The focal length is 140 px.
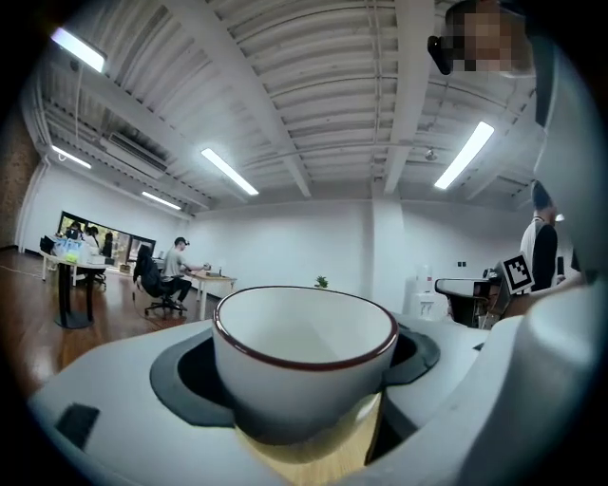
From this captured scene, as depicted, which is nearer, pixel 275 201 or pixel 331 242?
pixel 331 242

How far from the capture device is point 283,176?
2.654 metres

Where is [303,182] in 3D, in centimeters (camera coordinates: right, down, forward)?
(3.0, -101.9, 235.7)

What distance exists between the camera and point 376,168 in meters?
2.099

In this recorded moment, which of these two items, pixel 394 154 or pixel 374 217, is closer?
pixel 394 154

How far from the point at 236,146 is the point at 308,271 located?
8.064ft

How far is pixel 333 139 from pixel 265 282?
2.765 metres

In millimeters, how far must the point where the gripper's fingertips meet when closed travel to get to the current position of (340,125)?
2115

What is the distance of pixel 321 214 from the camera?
2725 mm

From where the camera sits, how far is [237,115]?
138.4 cm

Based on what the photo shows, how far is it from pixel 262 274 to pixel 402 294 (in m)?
2.557

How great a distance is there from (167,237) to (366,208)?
223.07 inches

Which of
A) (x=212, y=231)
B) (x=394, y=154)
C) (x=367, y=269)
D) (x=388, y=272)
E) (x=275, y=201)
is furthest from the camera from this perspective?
(x=212, y=231)

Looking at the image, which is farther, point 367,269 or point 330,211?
point 330,211

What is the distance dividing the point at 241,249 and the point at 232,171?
1850 mm

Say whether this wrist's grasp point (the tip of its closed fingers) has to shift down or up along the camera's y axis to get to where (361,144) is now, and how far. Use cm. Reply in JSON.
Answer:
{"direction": "up", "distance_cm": 112.1}

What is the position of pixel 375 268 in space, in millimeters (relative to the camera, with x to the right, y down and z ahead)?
(1163, 415, 2091)

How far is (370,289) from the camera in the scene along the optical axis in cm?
220.1

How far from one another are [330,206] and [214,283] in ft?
10.831

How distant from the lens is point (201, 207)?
156.73 inches

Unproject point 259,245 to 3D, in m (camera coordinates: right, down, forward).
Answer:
(-0.903, 0.076, 3.018)

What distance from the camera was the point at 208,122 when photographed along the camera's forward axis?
1.431 metres

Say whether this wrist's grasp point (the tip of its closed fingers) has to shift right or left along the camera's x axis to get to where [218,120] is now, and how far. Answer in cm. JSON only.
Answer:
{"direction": "left", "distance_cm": 113.2}

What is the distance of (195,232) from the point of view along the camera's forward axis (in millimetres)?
3847

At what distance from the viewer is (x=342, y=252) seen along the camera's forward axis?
2465 millimetres

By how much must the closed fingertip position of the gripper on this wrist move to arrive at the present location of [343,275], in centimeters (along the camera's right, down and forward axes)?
(71.1, 53.4, 227.6)

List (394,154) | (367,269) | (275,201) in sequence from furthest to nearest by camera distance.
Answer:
(275,201)
(367,269)
(394,154)
